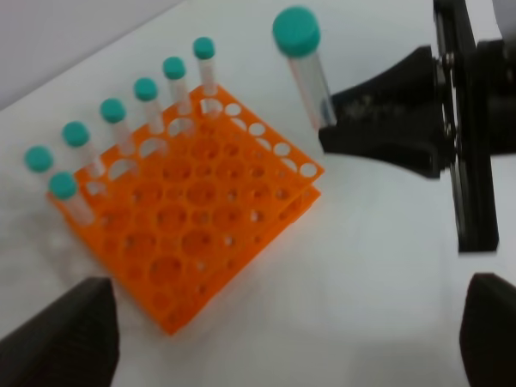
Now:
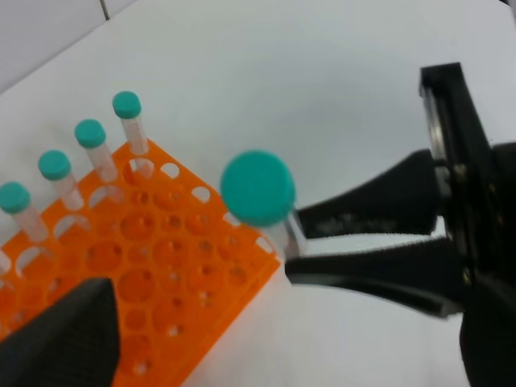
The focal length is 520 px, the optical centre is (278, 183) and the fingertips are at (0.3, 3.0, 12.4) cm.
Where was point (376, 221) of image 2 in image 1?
[389, 105]
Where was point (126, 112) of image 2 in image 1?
[203, 53]
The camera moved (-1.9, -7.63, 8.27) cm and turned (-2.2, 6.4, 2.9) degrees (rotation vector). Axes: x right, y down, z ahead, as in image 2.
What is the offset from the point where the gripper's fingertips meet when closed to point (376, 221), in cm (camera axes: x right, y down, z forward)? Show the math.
Match in image 1: (389, 105)
Lens distortion: small
With the camera's turn undone = (389, 105) rotated by (2.2, -6.4, -2.9) degrees = (325, 82)
Parallax in y = 82 - 221 = -139 px
Pixels from centre = 82 - 183 = -101 px
Depth = (focal length × move down - pixels from centre × move ahead) / parallax = (520 × (-7.63) - (-101) × 8.27) / (-139) = (-3967.6 - (-835.27)) / (-139) = -3132.33 / (-139) = 22.5 cm
Right of the camera = (x - centre x) × depth / focal length = (376 - 278) × 22.5 / 520 = 4.2 cm
Down from the camera = (y - centre y) × depth / focal length = (221 - 183) × 22.5 / 520 = 1.6 cm
Offset = (right, down, depth) - fingertips = (4.2, 1.6, 22.5) - (0.3, 3.0, 12.4) = (3.9, -1.4, 10.1) cm
Between the fingers? no
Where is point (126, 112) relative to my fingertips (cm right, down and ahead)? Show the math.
Match in image 1: (203, 53)
Lens distortion: small
With the camera's turn undone = (203, 53) rotated by (2.2, -6.4, -2.9) degrees = (134, 34)
Parallax in y = 34 - 112 = -78 px
Pixels from centre = 34 - 183 = -149 px
Depth = (focal length × move down - pixels from centre × move ahead) / parallax = (520 × (-7.63) - (-149) × 8.27) / (-78) = (-3967.6 - (-1232.23)) / (-78) = -2735.37 / (-78) = 35.1 cm
Right of the camera = (x - centre x) × depth / focal length = (126 - 278) × 35.1 / 520 = -10.3 cm
Down from the camera = (y - centre y) × depth / focal length = (112 - 183) × 35.1 / 520 = -4.8 cm
Offset = (right, down, depth) - fingertips = (-10.3, -4.8, 35.1) - (0.3, 3.0, 12.4) = (-10.6, -7.8, 22.7) cm
Between the fingers? no
